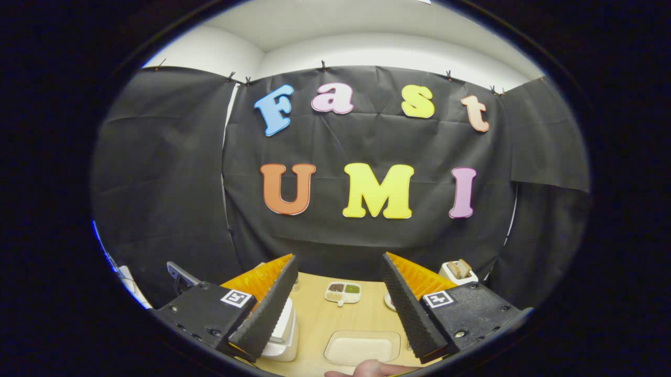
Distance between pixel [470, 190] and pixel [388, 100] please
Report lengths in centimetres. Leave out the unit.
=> 75.1
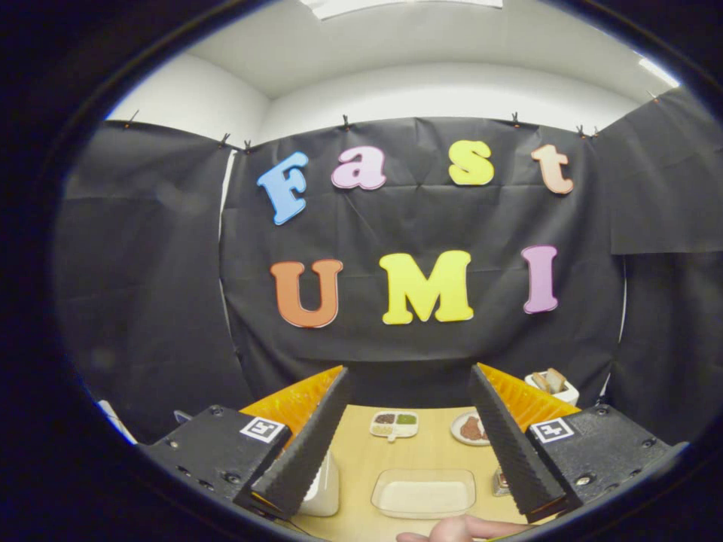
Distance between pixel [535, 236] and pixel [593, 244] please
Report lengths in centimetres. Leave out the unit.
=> 32.0
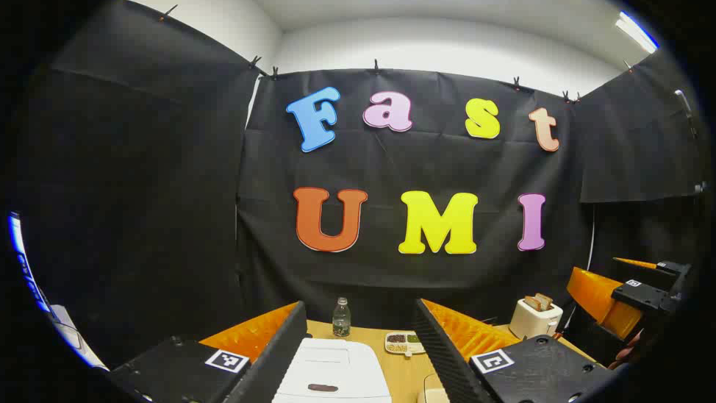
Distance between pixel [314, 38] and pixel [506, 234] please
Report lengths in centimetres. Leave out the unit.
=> 204.2
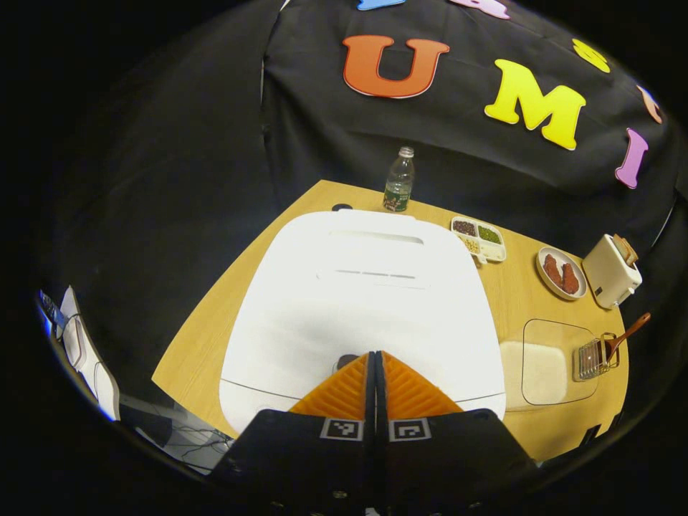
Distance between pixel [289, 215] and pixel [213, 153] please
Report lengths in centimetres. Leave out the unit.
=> 36.2
